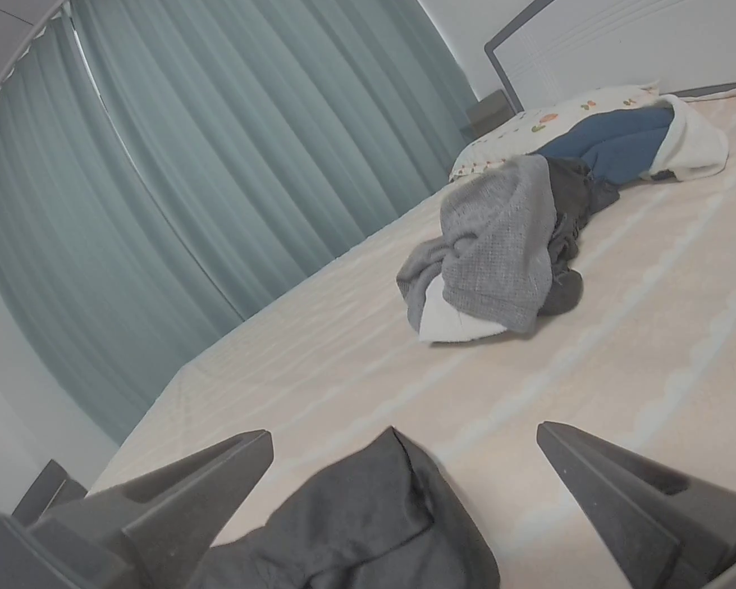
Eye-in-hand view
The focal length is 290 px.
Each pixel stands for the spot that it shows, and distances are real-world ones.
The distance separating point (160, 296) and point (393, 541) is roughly 1.763 m.
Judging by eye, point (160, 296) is 1.444 m from the camera.
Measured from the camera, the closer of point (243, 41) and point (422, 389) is point (422, 389).
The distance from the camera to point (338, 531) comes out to 0.156 m.
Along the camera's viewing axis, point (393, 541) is 0.129 m out.
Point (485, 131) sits 1.285 m from the camera.
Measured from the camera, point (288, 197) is 1.375 m away.
